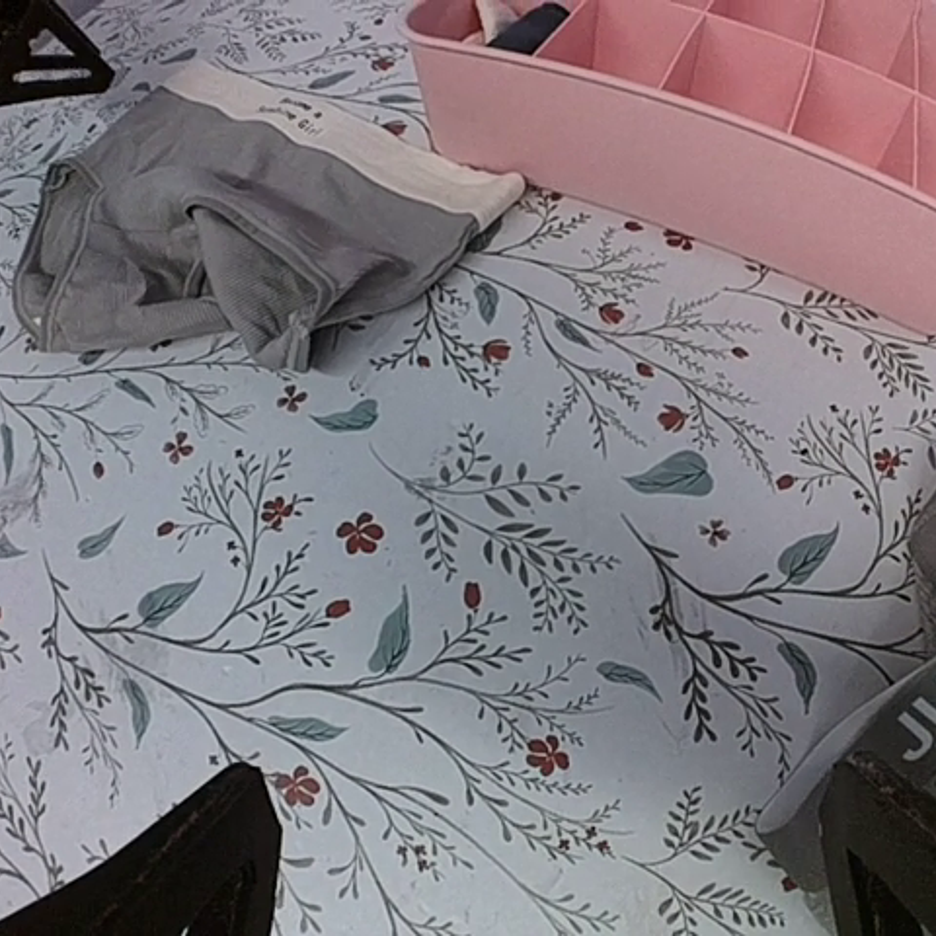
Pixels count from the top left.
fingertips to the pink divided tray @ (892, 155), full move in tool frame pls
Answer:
Right 0.181 m, up 0.110 m, forward 0.262 m.
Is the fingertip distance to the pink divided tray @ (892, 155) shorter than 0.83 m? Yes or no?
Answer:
Yes.
